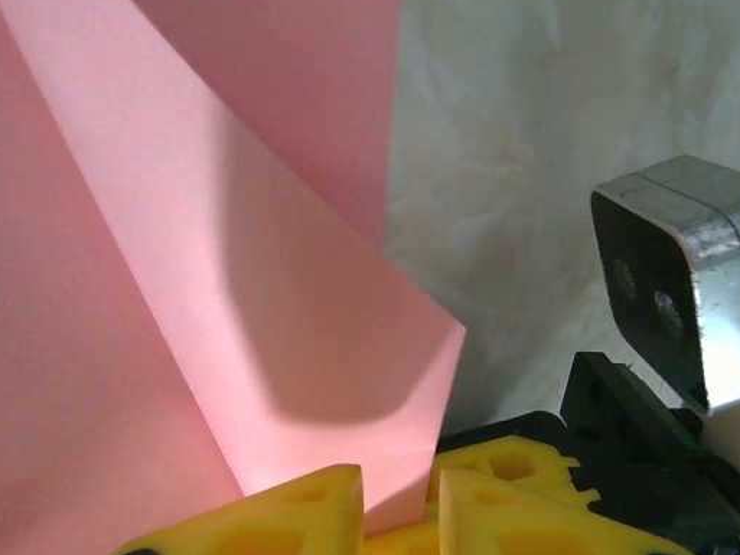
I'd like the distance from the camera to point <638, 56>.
0.190 m
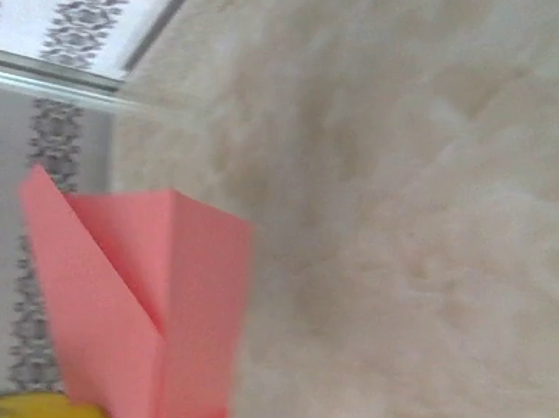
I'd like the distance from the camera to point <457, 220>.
0.263 m
